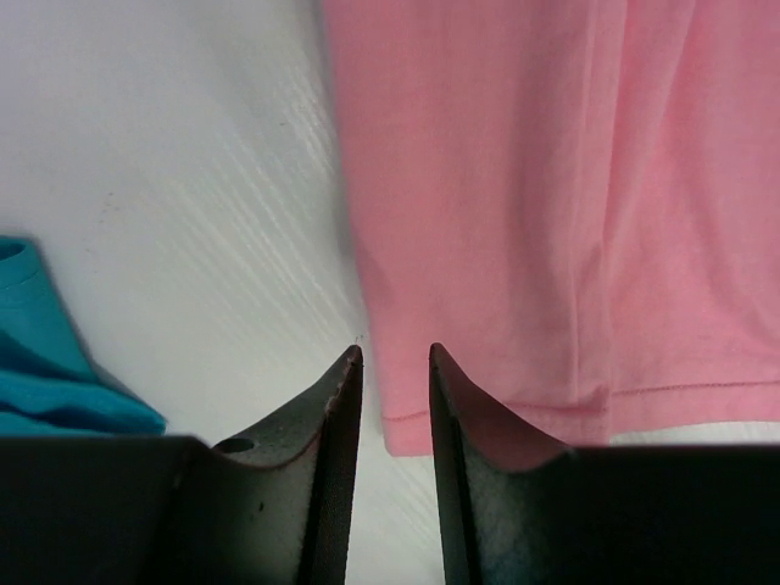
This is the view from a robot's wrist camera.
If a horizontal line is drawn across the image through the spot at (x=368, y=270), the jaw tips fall below it.
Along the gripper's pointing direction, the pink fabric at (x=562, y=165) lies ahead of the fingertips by 2 inches.
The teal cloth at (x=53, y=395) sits 6 inches from the gripper's fingertips.
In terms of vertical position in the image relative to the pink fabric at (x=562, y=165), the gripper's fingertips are further down.
